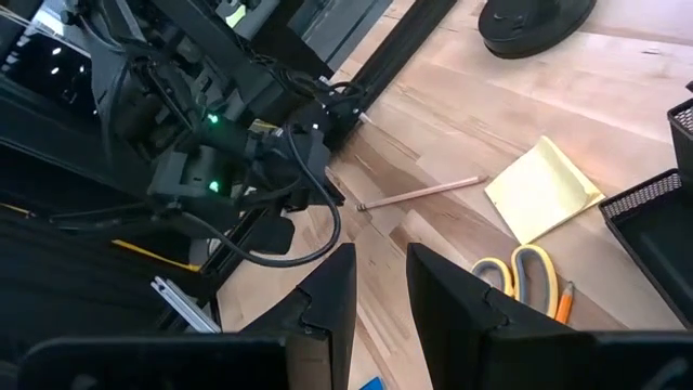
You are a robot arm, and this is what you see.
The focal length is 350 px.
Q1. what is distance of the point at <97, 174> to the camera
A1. 240.3 centimetres

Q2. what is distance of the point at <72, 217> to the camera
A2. 49.8 centimetres

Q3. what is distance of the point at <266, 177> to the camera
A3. 36.2 centimetres

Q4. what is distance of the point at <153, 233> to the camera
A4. 58.2 centimetres

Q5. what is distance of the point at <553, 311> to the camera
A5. 26.9 centimetres

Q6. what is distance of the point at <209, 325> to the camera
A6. 56.5 centimetres

